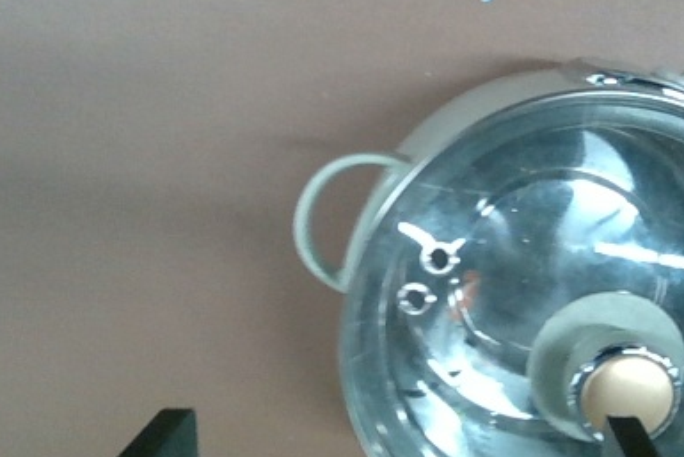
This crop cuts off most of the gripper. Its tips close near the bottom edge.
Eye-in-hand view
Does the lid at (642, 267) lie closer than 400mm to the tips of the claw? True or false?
true
